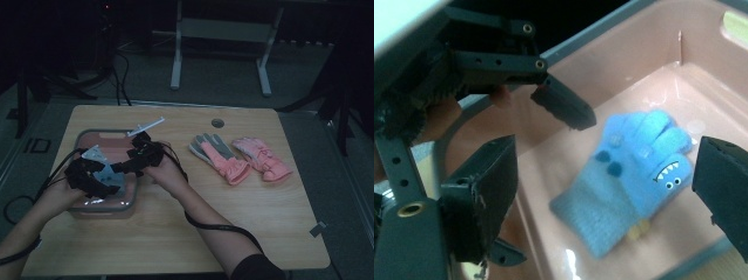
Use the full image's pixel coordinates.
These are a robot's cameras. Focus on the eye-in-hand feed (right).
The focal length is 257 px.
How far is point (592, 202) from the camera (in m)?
0.200
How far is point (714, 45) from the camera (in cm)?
23.0
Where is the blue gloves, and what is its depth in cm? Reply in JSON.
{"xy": [629, 177], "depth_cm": 20.8}
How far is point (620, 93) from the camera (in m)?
0.287
